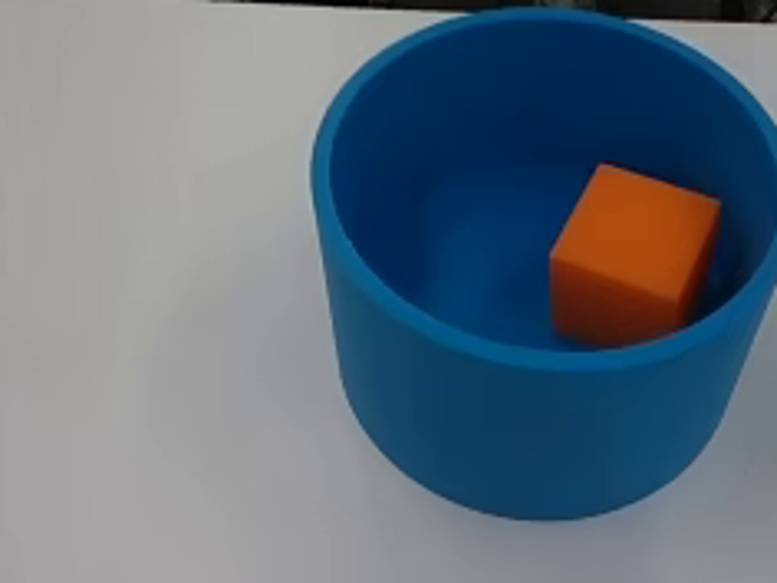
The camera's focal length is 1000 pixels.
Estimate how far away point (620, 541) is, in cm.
36.1
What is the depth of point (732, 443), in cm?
38.9
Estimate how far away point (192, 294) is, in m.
0.42
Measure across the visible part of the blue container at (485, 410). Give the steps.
Actual size ≈ 19.0 cm
Edge pixels: (554, 11), (554, 518)
Size in pixels = 518 − 11 = 507 px
